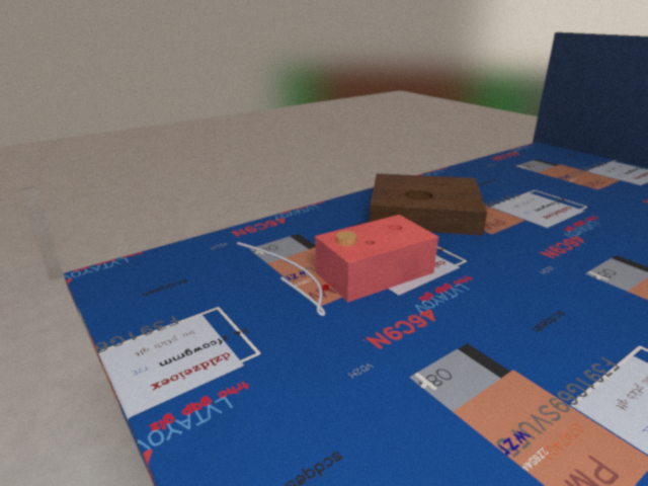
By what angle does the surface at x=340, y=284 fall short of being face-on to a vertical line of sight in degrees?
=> 90
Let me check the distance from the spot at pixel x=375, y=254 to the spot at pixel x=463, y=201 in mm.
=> 289
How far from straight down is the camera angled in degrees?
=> 63
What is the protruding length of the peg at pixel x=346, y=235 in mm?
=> 9
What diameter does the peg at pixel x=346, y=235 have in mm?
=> 29
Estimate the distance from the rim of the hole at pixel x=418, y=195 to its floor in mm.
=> 8
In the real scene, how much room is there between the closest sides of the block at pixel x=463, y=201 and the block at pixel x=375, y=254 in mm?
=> 72
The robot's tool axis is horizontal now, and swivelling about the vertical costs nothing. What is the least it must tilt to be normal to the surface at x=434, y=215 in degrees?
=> 0
